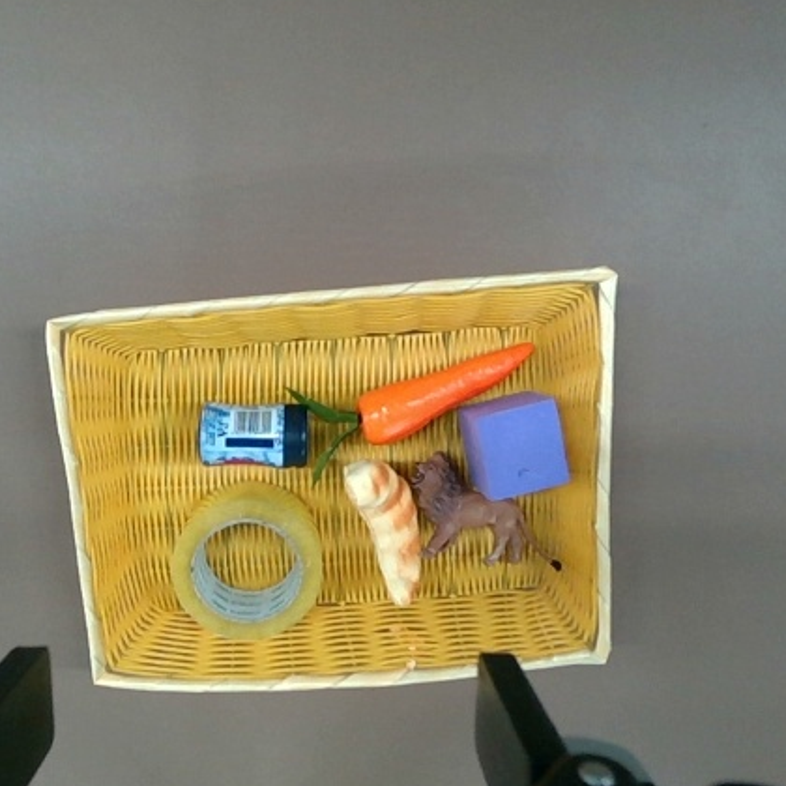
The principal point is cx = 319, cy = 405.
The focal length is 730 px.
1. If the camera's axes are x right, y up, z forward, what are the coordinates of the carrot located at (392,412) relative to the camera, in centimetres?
5.3, -0.5, 52.6
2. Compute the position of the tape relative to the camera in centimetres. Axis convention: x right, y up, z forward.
-6.3, -15.9, 55.4
